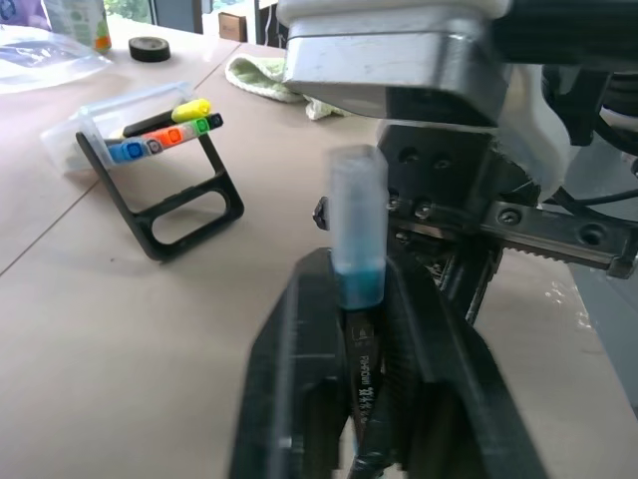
Looking at this photo, what's the depth of the point at 402,457?
a: 1.7 inches
b: 2.6 inches
c: 4.2 inches
d: 6.6 inches
b
How far off is the point at 97,61 from whoever took this picture?
a: 32.6 inches
b: 66.7 inches
c: 16.0 inches
d: 7.8 inches
c
Which lies at the greater depth: the point at 514,225 or the point at 357,283?
a: the point at 357,283
b: the point at 514,225
b
Say the depth of the point at 106,310.
a: 2.0 inches
b: 8.7 inches
c: 4.2 inches
b
